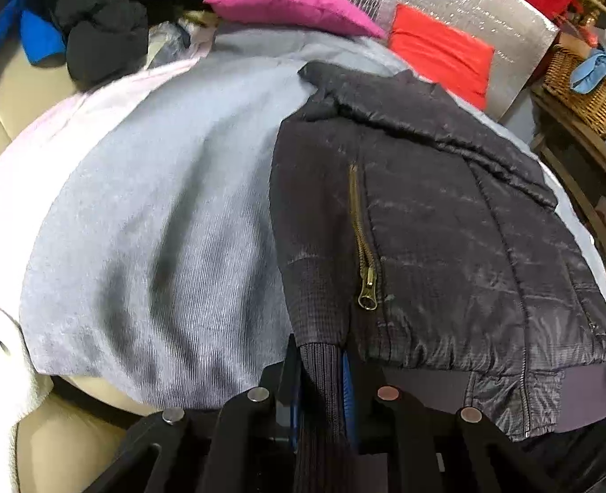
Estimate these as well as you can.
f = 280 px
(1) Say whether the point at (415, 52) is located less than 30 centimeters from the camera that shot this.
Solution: No
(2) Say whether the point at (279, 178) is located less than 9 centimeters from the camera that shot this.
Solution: No
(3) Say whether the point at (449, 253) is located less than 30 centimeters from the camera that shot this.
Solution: Yes
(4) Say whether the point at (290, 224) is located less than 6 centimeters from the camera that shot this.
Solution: No
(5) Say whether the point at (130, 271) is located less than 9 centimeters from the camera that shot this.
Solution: No
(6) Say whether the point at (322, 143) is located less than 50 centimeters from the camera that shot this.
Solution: Yes
